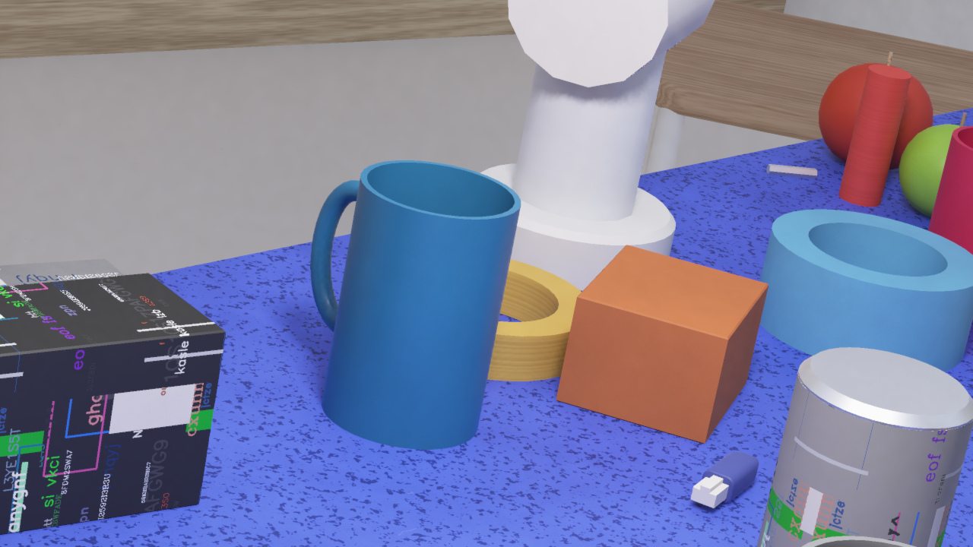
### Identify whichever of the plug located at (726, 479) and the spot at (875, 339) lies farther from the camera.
I'd go with the spot at (875, 339).

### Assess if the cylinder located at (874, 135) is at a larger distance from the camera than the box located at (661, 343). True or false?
True

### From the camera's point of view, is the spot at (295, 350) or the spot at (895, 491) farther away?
The spot at (295, 350) is the farther one.

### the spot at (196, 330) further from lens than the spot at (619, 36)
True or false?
False

